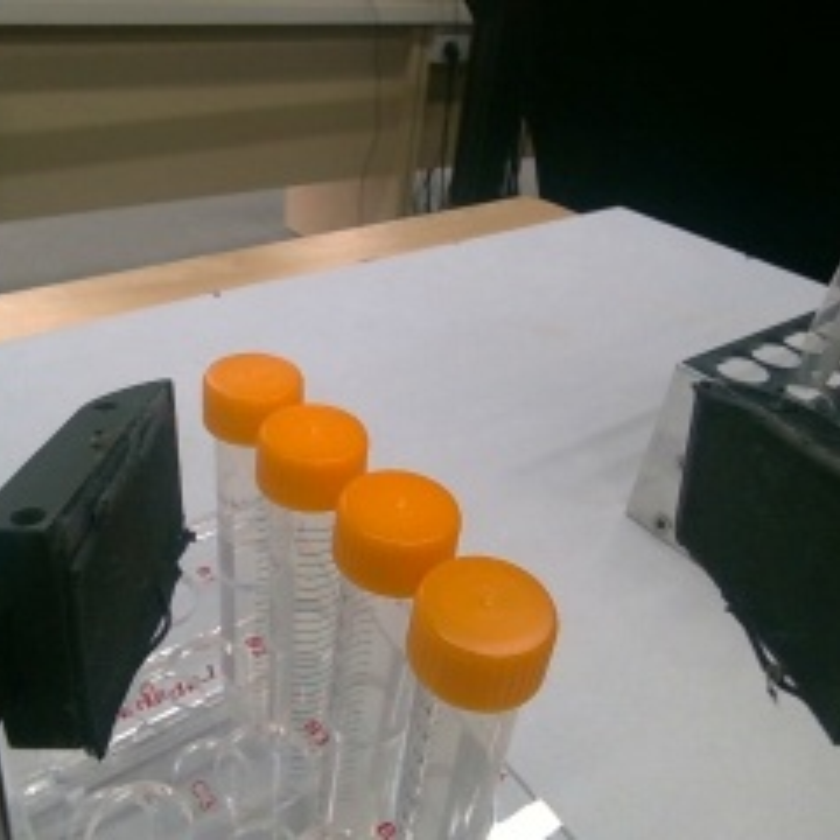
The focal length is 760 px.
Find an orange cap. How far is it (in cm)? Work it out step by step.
Location: (484, 621)
Opposite edges: (469, 709), (495, 557)
Apparent size = sqrt((495 - 469)^2 + (709 - 557)^2) = 154 px
Physical size ≈ 2.3 cm
Distance from the camera = focal length * physical size / apparent size = 760 * 2.3 / 154 = 11.4 cm
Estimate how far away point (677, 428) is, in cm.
28.8
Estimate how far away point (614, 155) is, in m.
1.388
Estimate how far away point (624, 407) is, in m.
0.392
